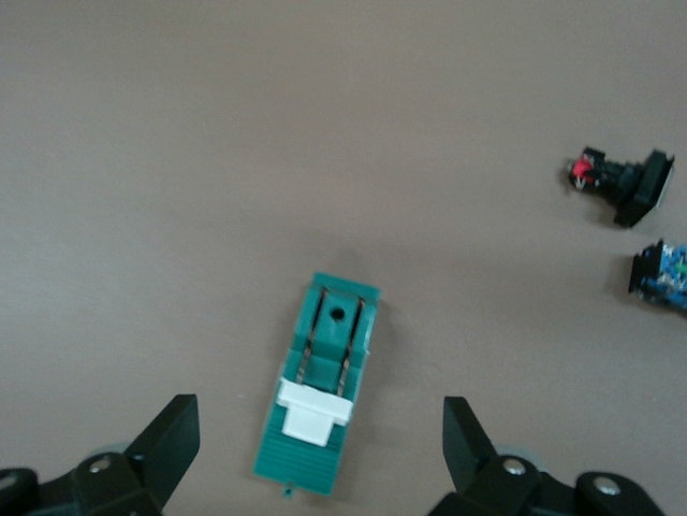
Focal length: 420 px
The forward distance from the fingertips along the gripper's axis to the switch seen at (321,404) is 48 mm.
